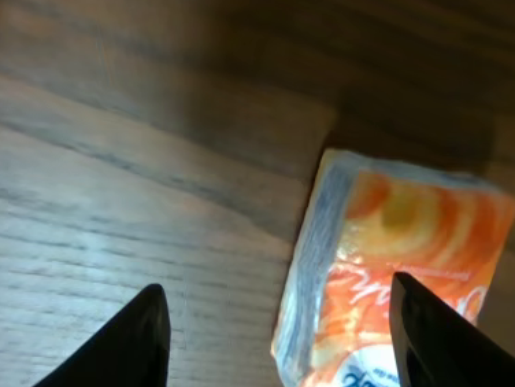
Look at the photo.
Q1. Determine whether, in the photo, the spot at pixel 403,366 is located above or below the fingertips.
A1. below

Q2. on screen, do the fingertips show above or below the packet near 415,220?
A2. below

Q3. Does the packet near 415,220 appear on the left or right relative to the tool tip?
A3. right

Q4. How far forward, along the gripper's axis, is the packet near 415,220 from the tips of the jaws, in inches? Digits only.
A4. 1.1

